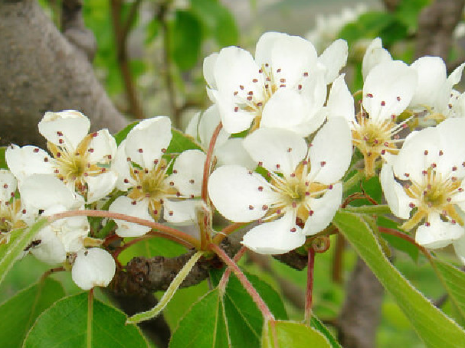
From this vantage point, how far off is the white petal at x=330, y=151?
Approx. 203 millimetres.

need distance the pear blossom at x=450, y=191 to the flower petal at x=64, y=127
Approx. 85 millimetres.

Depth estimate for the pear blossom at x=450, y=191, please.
Approx. 205 millimetres.

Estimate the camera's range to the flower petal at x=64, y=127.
Approx. 222 millimetres.

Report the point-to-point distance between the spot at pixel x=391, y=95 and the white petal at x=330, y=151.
Approx. 24 millimetres.

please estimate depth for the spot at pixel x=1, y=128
Approx. 272 millimetres.

